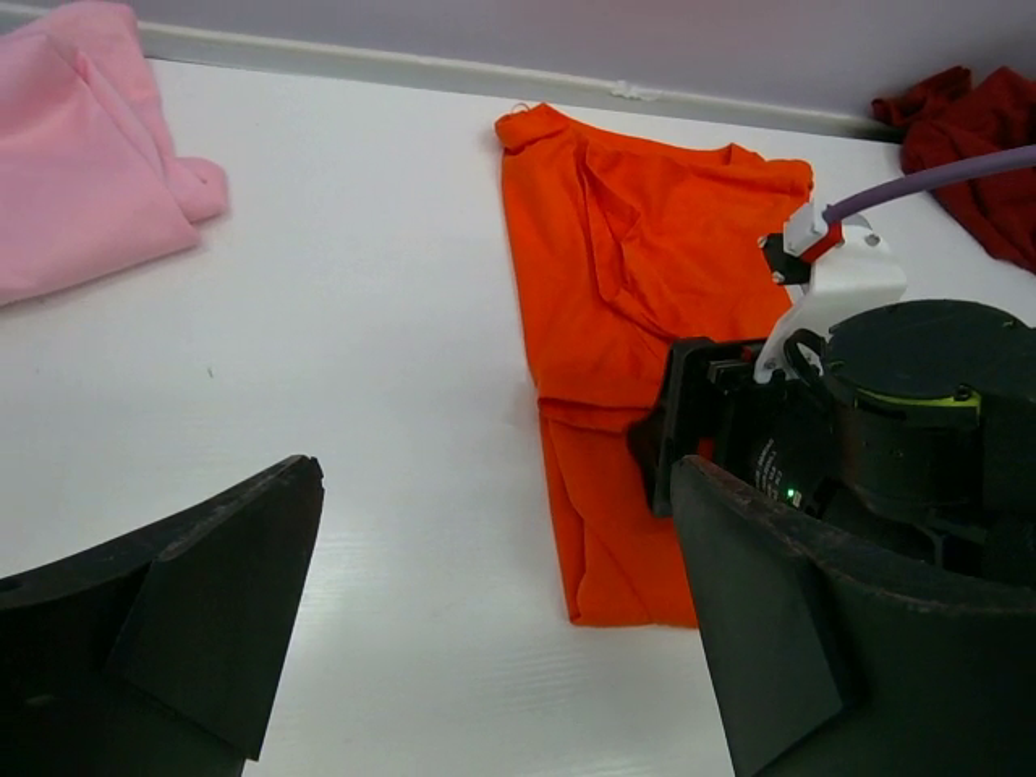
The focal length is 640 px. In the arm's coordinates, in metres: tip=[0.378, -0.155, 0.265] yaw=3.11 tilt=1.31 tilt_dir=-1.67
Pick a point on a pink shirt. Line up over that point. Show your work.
Pink shirt: at (83, 162)
Spot straight below the gripper: (415, 589)
Offset right in the picture ≈ -0.221 m
Offset up in the picture ≈ 0.241 m
Picture right, in the arm's axes = (cos(yaw), sin(yaw)) = (cos(3.11), sin(3.11)) = (-1.000, 0.032)
Picture up, in the arm's axes = (-sin(yaw), cos(yaw)) = (-0.032, -1.000)
Move = offset right × picture right + offset up × picture up = -0.221 × (-1.000, 0.032) + 0.241 × (-0.032, -1.000) = (0.213, -0.248) m
Target = tip + move = (0.378, -0.155) + (0.213, -0.248) = (0.591, -0.403) m
Length of the move = √(0.213² + (-0.248)²) = 0.327 m
Lined up before moving (within 0.02 m)? 0.327 ≥ 0.02, so no
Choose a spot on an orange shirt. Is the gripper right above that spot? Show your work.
Orange shirt: at (609, 534)
Spot straight below the gripper: (415, 589)
Offset right in the picture ≈ 0.112 m
Offset up in the picture ≈ 0.031 m
Picture right, in the arm's axes = (cos(yaw), sin(yaw)) = (cos(3.11), sin(3.11)) = (-1.000, 0.032)
Picture up, in the arm's axes = (-sin(yaw), cos(yaw)) = (-0.032, -1.000)
Move = offset right × picture right + offset up × picture up = 0.112 × (-1.000, 0.032) + 0.031 × (-0.032, -1.000) = (-0.113, -0.027) m
Target = tip + move = (0.378, -0.155) + (-0.113, -0.027) = (0.265, -0.182) m
Length of the move = √((-0.113)² + (-0.027)²) = 0.116 m
Lined up (within 0.02 m)? 0.116 ≥ 0.02, so no
